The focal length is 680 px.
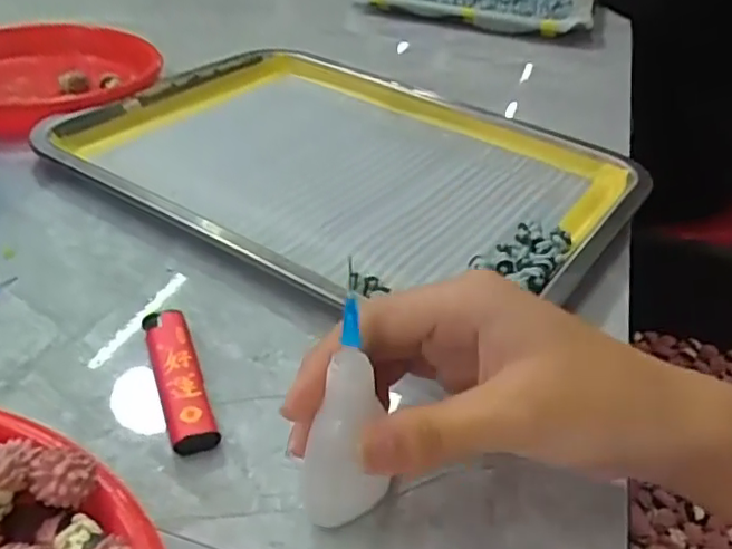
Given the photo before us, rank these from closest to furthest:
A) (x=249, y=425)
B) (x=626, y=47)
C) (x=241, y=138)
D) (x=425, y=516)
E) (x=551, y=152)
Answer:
1. (x=425, y=516)
2. (x=249, y=425)
3. (x=241, y=138)
4. (x=551, y=152)
5. (x=626, y=47)

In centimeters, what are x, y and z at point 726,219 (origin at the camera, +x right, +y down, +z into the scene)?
(56.0, -8.6, 105.7)

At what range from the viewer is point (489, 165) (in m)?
0.488

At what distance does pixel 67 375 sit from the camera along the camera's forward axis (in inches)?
11.56

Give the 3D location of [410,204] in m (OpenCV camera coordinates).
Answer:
(0.028, -0.044, 0.433)

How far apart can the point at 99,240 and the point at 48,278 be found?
39mm

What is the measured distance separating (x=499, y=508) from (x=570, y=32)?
2.046ft

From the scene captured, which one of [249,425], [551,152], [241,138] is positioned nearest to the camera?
[249,425]

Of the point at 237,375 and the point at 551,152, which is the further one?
the point at 551,152

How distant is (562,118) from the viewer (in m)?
0.761

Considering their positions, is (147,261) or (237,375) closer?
(237,375)

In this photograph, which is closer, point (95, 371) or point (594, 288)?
point (95, 371)

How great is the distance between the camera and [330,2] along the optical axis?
77.9cm

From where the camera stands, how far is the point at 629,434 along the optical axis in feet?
0.708

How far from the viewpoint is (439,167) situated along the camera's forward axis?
474 mm

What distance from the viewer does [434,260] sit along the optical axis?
38.8 centimetres

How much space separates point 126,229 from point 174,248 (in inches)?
1.36

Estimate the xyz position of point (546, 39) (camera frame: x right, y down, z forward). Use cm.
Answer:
(19.2, -25.0, 72.4)

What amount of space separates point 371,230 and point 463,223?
6.2 centimetres

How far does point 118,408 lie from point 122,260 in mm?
108

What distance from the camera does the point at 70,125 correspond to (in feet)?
1.489

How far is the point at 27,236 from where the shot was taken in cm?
37.4

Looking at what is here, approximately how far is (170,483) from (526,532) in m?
0.133
